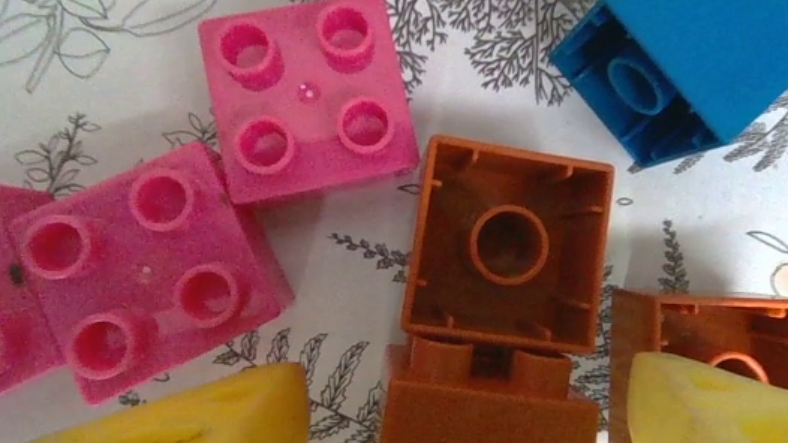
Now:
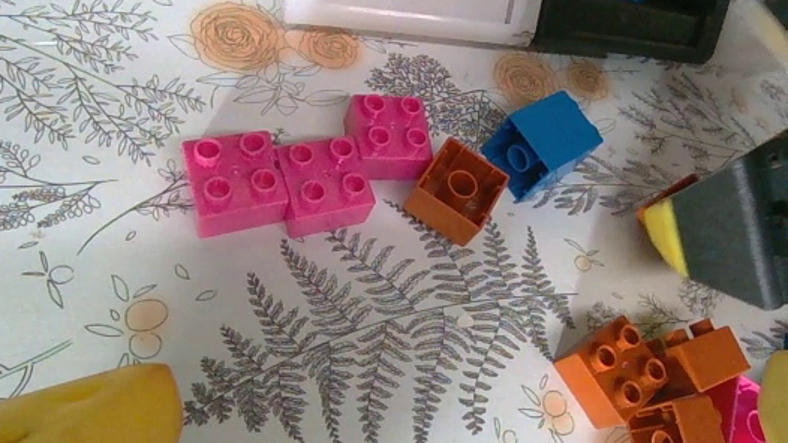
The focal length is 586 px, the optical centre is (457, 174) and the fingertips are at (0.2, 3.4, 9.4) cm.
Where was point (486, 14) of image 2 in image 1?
out of view
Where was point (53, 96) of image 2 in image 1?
out of view
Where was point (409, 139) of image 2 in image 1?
[345, 137]
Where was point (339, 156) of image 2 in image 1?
[155, 228]
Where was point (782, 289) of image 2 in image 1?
out of view
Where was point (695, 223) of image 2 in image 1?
out of view
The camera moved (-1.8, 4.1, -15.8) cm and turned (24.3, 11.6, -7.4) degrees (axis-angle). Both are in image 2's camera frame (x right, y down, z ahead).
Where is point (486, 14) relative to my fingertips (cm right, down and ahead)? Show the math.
Same point in image 1: out of view, so can't triangulate
Estimated depth ≈ 27.7 cm
Right of the camera = (x − centre x) × depth / focal length = (486 − 457) × 27.7 / 586 = 1.4 cm
Down from the camera = (y − centre y) × depth / focal length = (14 − 174) × 27.7 / 586 = -7.6 cm
Offset = (right, down, depth) − fingertips = (1.4, -7.6, 27.7) − (0.2, 3.4, 9.4) = (1.2, -11.0, 18.3) cm
Between the fingers? no
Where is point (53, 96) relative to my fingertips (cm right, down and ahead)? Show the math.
Same point in image 1: out of view, so can't triangulate
Estimated depth ≈ 22.0 cm
Right of the camera ≈ -15.4 cm
Down from the camera ≈ -3.0 cm
Offset = (right, down, depth) − fingertips = (-15.4, -3.0, 22.0) − (0.2, 3.4, 9.4) = (-15.6, -6.4, 12.6) cm
Between the fingers? no
